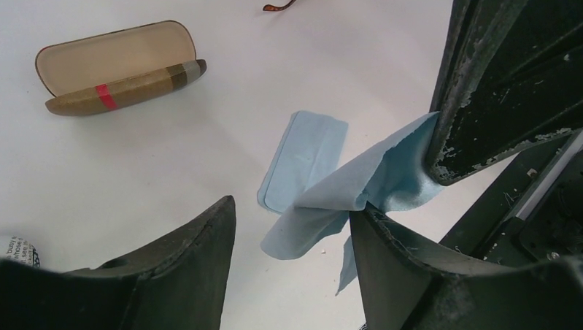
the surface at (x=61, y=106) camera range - 295 millimeters.
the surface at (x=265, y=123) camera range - 369 millimeters.
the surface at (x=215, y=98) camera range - 378 millimeters.
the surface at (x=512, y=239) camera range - 328 millimeters.
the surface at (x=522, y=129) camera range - 89 millimeters.
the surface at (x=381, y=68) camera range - 440 millimeters.
